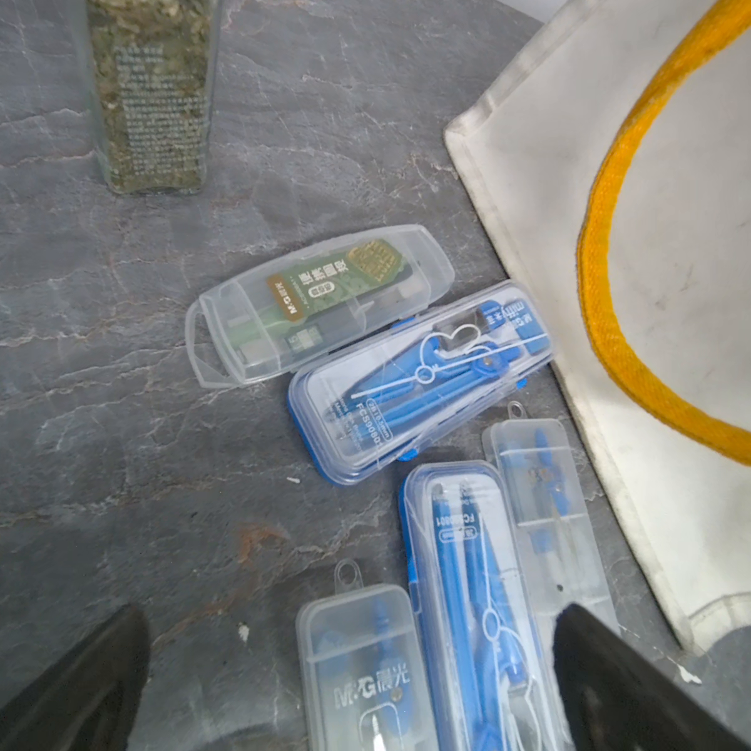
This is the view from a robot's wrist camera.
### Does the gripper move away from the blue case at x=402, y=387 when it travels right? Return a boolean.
false

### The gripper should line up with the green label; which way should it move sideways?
left

